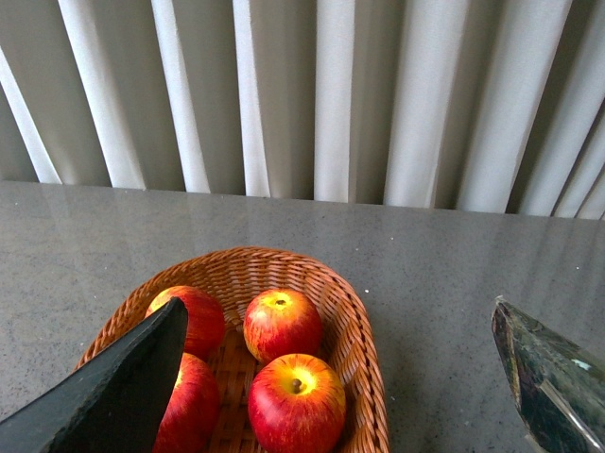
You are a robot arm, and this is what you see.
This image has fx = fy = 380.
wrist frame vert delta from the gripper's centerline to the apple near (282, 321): 0.16 m down
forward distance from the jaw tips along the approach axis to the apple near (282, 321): 0.17 m
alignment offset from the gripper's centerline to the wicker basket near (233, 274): 0.09 m left, then 0.19 m down
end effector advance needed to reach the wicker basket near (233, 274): 0.27 m
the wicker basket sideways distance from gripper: 0.09 m left
